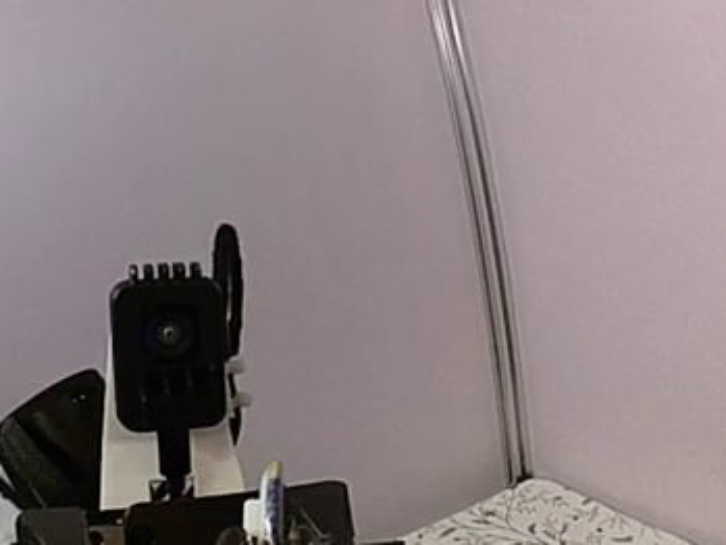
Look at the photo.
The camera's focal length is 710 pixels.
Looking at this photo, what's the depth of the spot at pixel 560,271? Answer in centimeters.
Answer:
About 87.2 centimeters
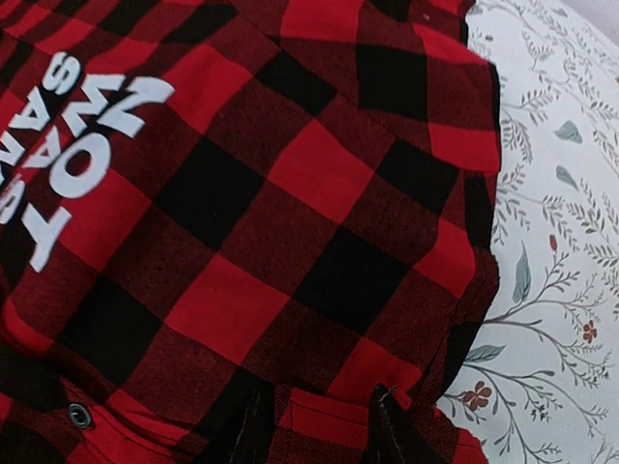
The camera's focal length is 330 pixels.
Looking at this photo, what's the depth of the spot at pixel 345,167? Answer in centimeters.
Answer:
About 15.2 centimeters
